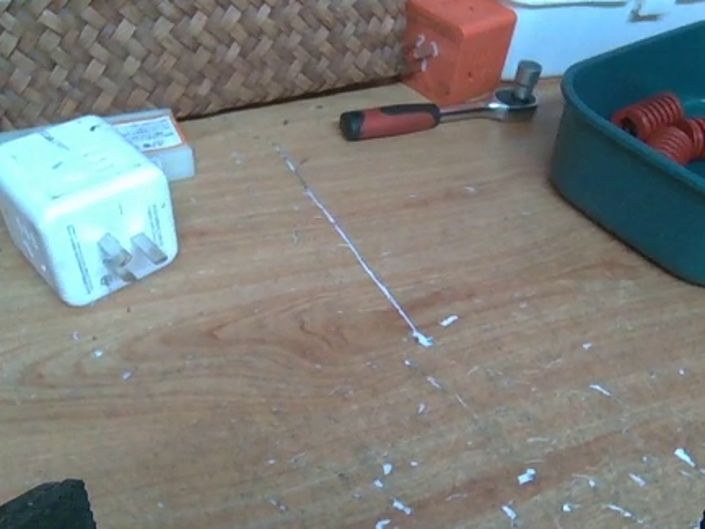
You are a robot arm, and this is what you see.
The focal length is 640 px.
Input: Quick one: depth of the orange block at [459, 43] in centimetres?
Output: 41.8 centimetres
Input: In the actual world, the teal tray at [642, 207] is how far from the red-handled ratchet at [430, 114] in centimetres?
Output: 15.1 centimetres
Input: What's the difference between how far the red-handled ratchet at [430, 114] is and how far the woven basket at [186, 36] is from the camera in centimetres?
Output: 5.5 centimetres
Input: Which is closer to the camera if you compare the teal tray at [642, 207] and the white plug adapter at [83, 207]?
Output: the white plug adapter
